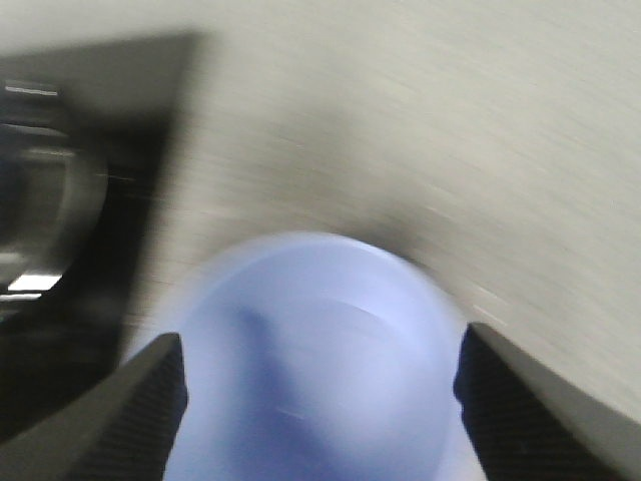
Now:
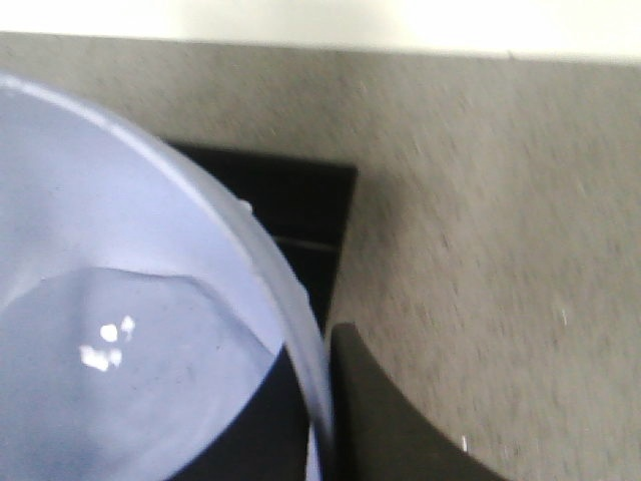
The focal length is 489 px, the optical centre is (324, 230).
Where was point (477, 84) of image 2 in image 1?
out of view
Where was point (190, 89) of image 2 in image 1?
out of view
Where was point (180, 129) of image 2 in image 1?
out of view
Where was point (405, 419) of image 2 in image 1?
on the gripper
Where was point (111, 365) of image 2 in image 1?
out of view
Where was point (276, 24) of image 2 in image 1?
out of view
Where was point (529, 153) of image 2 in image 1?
out of view
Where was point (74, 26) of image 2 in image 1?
out of view
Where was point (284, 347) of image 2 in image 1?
on the gripper
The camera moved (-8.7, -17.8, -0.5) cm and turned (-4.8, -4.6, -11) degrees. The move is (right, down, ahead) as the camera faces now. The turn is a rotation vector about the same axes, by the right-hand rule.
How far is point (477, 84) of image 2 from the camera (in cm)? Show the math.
In image 1: out of view, so can't triangulate
Depth ≈ 39.5 cm
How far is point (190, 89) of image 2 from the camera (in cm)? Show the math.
In image 1: out of view, so can't triangulate
Depth ≈ 45.7 cm
